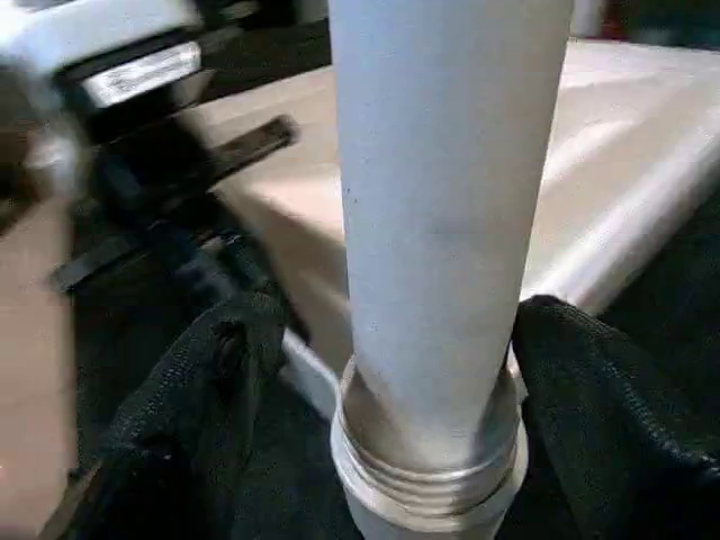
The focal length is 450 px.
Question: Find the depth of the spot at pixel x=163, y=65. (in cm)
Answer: 14.4

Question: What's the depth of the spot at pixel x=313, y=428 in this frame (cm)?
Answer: 17.9

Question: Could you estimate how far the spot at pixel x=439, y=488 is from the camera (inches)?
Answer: 3.7

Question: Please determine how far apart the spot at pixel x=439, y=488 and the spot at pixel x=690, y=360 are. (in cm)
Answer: 16.5

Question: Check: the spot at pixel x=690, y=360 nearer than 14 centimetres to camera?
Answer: no

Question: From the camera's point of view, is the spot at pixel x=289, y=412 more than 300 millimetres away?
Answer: no

